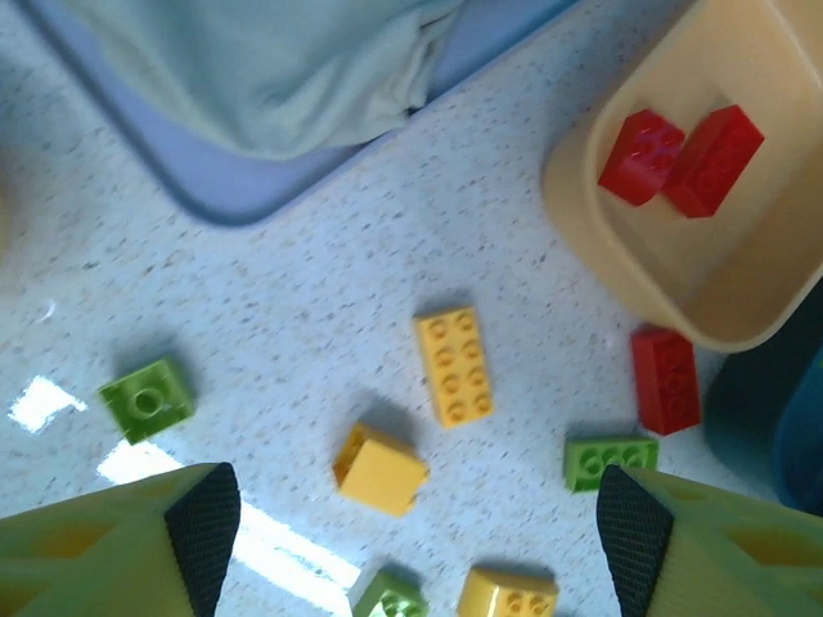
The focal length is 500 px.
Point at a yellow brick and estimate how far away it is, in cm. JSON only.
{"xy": [450, 334], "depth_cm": 27.6}
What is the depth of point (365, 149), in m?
0.262
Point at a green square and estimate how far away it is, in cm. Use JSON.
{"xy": [147, 401], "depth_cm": 23.7}
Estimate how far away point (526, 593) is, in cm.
30.3
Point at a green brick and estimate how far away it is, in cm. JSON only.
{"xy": [589, 456], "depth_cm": 31.7}
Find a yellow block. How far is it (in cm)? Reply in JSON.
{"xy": [493, 594], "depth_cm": 29.9}
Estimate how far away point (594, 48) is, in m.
0.306
